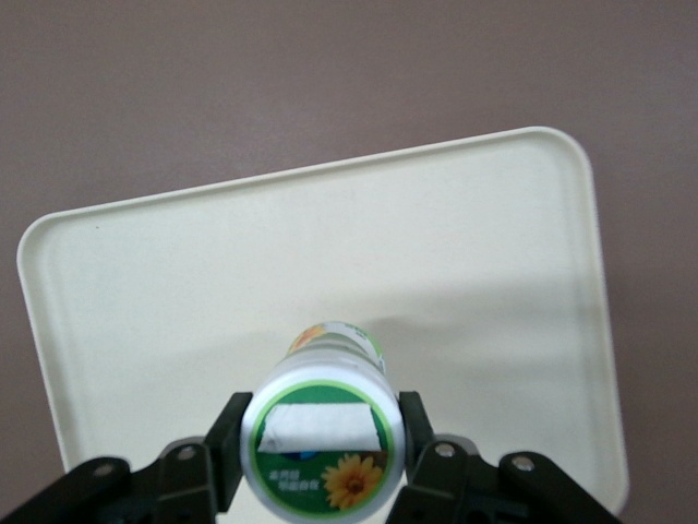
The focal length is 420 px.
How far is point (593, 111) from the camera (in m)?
0.269
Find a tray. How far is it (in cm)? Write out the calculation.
Pixel: (490, 251)
Endpoints: (45, 383), (606, 315)
Size in pixels = √((606 - 45)² + (383 - 315)²) = 565 px
Real size ≈ 38.9 cm
Depth = focal length × real size / size in pixels = 420 × 38.9 / 565 = 28.9 cm
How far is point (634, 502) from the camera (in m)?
0.289
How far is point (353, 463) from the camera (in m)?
0.132
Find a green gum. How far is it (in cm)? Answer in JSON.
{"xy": [323, 438], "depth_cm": 13.2}
